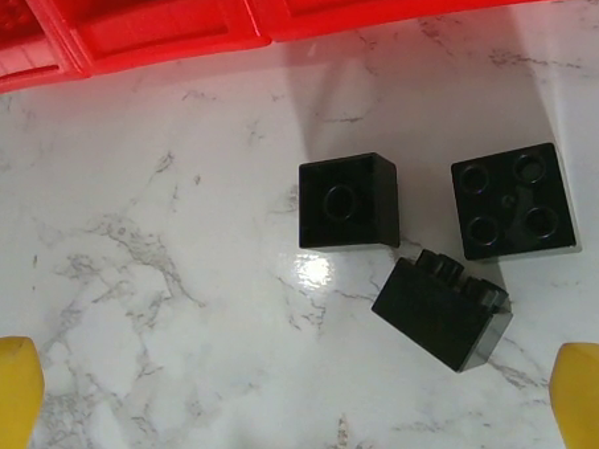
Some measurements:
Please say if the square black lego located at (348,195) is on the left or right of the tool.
Pretty sure it's right.

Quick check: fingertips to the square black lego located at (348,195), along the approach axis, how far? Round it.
It's 9 cm.

